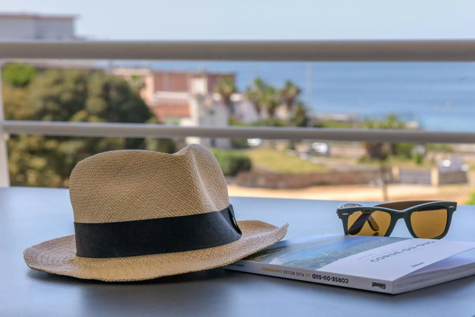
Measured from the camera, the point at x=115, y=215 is 1.021 m away.
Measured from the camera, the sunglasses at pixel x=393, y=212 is 1.103 m away.
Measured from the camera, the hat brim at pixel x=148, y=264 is 0.992 m away.
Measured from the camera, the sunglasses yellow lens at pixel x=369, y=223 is 1.107 m away.
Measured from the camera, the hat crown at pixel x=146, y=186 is 1.033 m away.
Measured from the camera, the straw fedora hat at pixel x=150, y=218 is 1.010 m away.
